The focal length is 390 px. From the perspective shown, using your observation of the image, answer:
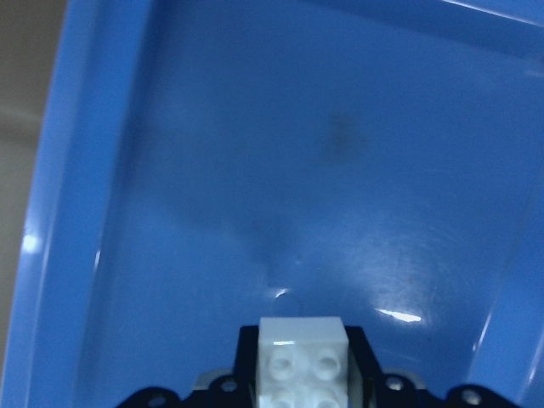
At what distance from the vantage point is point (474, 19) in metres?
0.189

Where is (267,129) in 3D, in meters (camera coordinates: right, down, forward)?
(-0.004, -0.037, 0.198)

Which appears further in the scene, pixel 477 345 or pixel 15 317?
pixel 477 345

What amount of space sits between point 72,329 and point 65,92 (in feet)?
0.407

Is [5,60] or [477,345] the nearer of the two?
[5,60]

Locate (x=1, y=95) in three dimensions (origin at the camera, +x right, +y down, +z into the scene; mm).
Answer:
(-139, -55, 198)

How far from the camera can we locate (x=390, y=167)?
20.0 centimetres

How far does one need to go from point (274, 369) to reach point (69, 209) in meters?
0.127

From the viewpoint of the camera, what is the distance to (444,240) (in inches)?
8.10

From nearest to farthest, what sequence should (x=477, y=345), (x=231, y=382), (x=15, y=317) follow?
(x=231, y=382)
(x=15, y=317)
(x=477, y=345)

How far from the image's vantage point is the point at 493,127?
0.197 meters

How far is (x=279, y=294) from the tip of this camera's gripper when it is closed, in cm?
5.2

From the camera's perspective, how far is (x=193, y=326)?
214mm

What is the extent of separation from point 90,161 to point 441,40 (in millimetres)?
183

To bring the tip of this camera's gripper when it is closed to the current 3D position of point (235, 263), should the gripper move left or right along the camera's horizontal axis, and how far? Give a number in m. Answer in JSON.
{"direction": "left", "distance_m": 0.033}

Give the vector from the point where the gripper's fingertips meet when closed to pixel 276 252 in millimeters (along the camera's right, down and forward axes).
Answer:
(-11, -32, 47)

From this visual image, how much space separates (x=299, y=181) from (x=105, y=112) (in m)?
0.103

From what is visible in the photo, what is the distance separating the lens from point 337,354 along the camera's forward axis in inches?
5.65

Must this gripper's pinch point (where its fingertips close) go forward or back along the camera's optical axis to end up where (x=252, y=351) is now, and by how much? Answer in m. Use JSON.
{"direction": "back", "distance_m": 0.024}

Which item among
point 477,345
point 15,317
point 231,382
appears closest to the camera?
point 231,382

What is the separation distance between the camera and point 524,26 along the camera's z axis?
189mm

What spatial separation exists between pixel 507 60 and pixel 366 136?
7.7 cm

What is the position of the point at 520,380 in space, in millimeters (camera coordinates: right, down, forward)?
(120, 87, 192)

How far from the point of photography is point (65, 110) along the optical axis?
181 mm

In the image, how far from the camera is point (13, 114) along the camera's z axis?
200mm

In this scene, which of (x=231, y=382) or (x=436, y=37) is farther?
(x=436, y=37)

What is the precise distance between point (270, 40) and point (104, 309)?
16.6 cm
